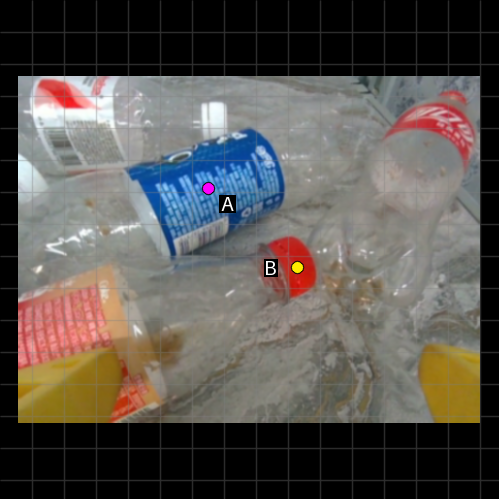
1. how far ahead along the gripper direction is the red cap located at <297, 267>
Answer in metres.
0.056 metres
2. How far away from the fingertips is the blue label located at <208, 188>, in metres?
0.100 metres
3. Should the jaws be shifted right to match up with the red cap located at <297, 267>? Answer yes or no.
Yes
